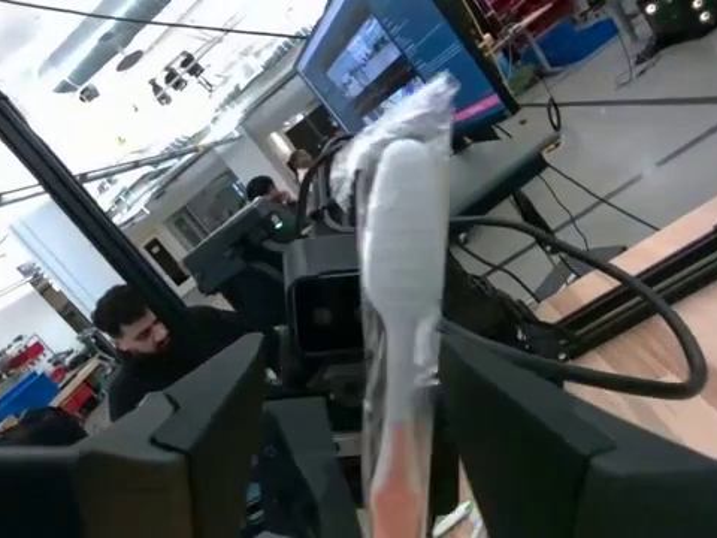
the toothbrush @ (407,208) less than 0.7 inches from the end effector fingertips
No
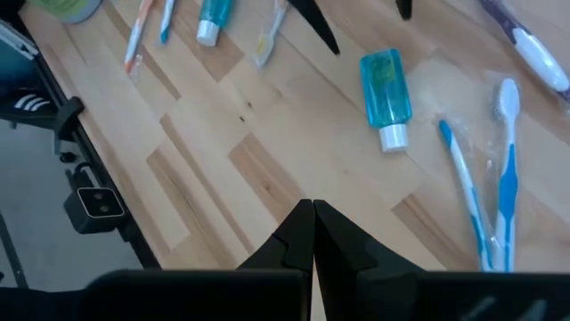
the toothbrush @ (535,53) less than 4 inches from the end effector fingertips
No
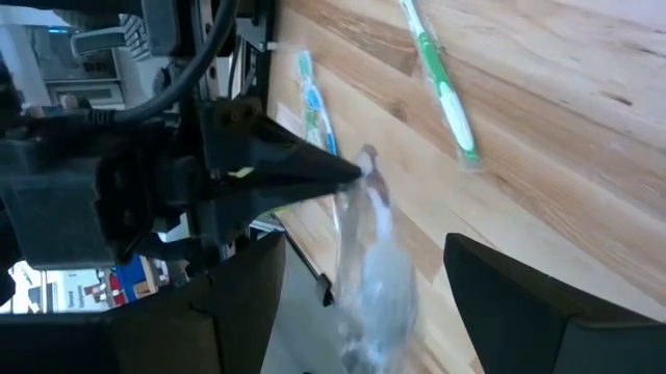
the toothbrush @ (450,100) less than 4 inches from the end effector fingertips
No
